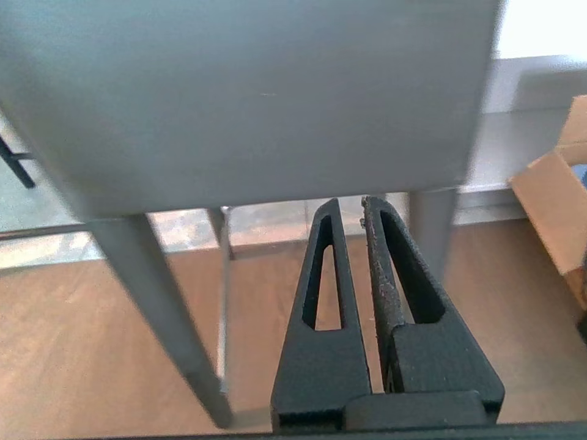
Query: From the camera, how far is the surface at (151, 282), in millimetres? Reply in plain English.
Result: Depth: 456 millimetres.
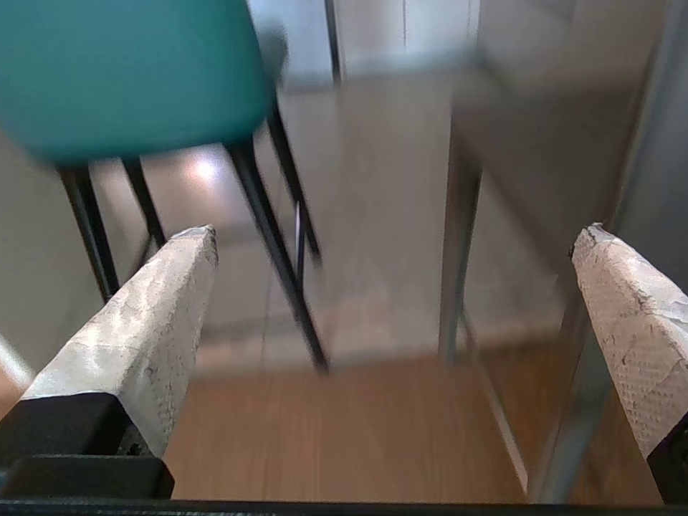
Query: From the camera, how far is the surface at (400, 294), in millimetres? Reply in plain English.
Result: Depth: 1163 millimetres.
